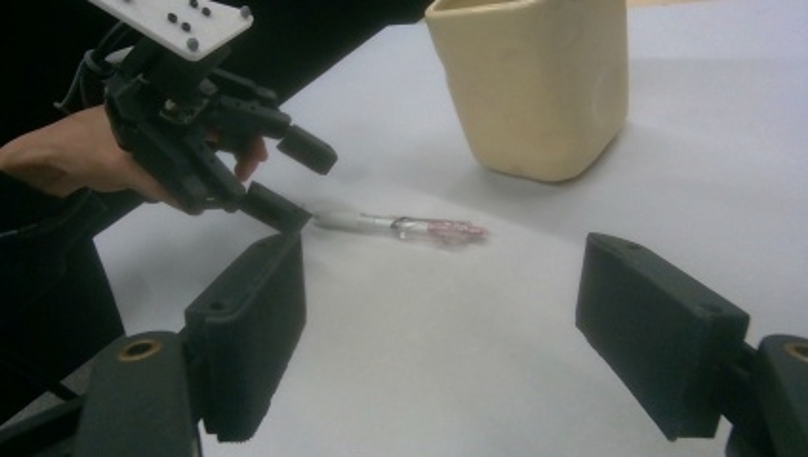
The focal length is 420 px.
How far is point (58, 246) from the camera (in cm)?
30.8
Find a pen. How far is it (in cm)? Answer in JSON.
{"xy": [452, 233], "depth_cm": 25.4}
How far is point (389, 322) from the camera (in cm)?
22.9
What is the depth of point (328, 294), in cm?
26.4
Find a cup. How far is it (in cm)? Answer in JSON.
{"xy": [530, 52], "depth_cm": 19.5}
